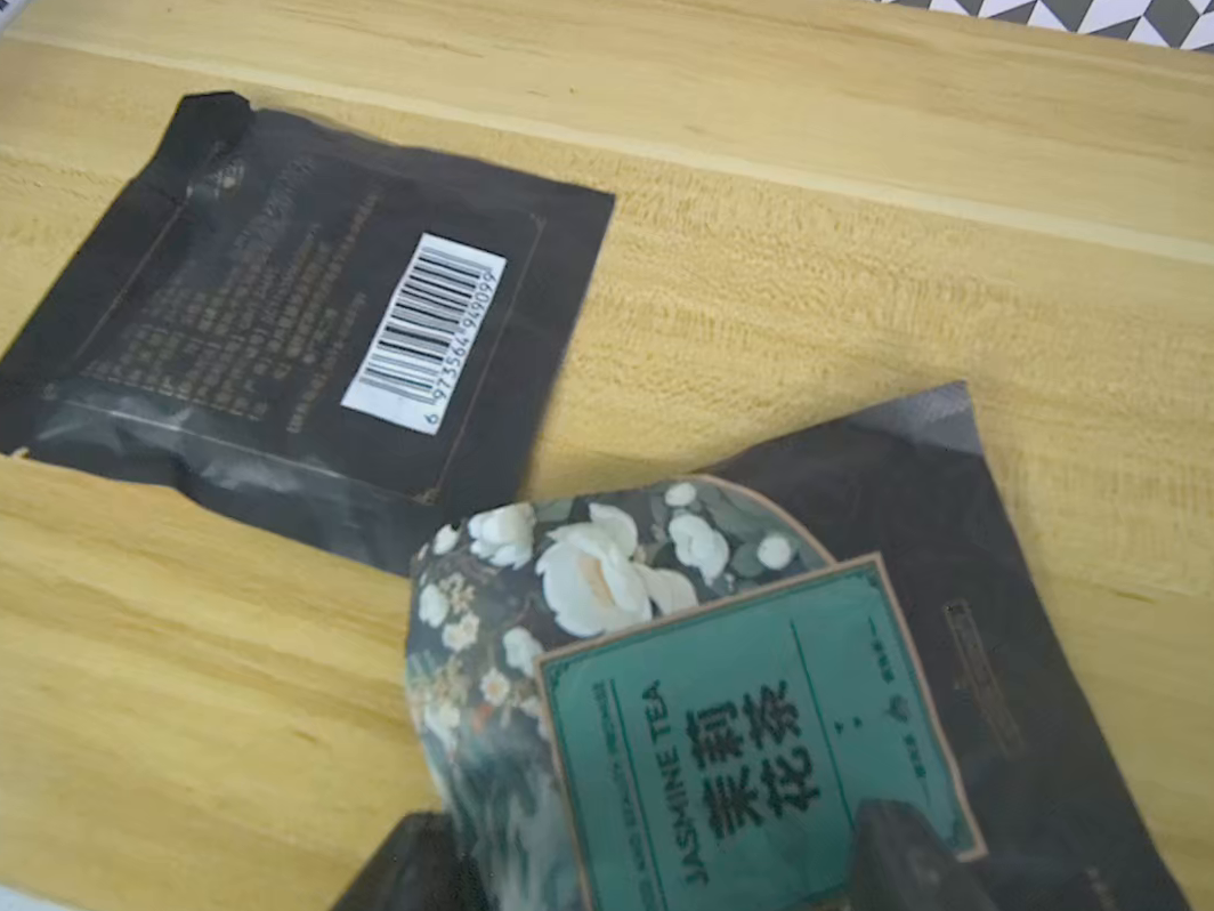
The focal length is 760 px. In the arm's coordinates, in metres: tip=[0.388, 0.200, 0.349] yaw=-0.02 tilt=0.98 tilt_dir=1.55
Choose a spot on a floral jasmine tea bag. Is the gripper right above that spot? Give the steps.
Floral jasmine tea bag: at (593, 561)
Spot straight below the gripper: (612, 836)
Gap right in the picture ~ -0.003 m
Gap up in the picture ~ 0.026 m
Picture right, in the arm's axes = (cos(yaw), sin(yaw)) = (cos(-0.02), sin(-0.02)) = (1.000, -0.020)
Picture up, in the arm's axes = (-sin(yaw), cos(yaw)) = (0.020, 1.000)
Move = gap right * picture right + gap up * picture up = -0.003 * (1.000, -0.020) + 0.026 * (0.020, 1.000) = (-0.002, 0.026) m
Goal = tip + move = (0.388, 0.200) + (-0.002, 0.026) = (0.386, 0.226) m
Length of the move = sqrt((-0.002)**2 + 0.026**2) = 0.026 m
Lined up (within 0.02 m)? 0.026 >= 0.02, so no
